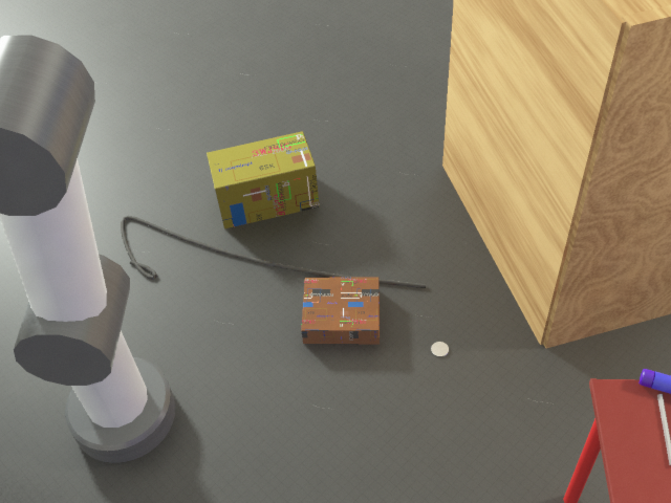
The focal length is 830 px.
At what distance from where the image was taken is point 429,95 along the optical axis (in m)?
1.165

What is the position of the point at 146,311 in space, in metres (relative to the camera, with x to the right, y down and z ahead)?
(-0.220, 0.070, 0.950)

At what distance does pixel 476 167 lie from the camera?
950 mm

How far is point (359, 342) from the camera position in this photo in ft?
2.966

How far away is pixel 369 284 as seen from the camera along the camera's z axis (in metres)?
0.926

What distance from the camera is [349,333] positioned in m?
0.892

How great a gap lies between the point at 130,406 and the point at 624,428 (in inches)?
17.89

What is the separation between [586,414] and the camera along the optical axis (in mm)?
841

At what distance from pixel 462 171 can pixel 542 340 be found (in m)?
0.231

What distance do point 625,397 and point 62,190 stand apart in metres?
0.441

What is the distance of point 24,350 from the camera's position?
684mm

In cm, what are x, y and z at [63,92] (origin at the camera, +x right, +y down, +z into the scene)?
(-17.9, -10.4, 53.5)

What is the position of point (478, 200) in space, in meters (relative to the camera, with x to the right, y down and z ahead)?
(0.167, -0.059, 0.972)

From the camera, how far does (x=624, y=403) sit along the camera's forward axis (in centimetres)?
63.8

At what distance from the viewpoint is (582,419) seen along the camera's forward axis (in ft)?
2.749

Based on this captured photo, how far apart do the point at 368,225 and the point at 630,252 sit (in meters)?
0.327
